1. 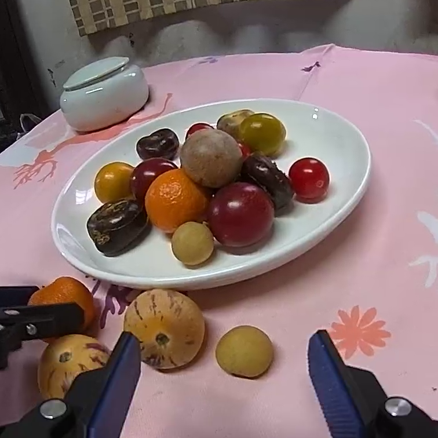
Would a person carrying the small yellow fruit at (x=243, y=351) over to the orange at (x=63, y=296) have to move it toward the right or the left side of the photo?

left

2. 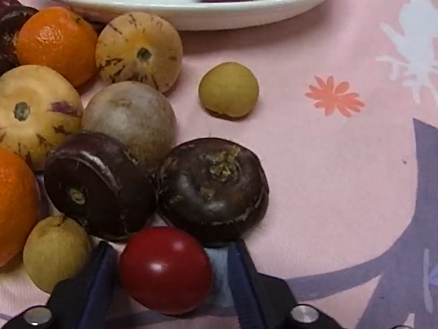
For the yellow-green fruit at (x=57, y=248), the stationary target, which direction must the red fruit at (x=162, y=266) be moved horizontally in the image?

left

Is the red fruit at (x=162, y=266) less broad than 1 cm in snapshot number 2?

no

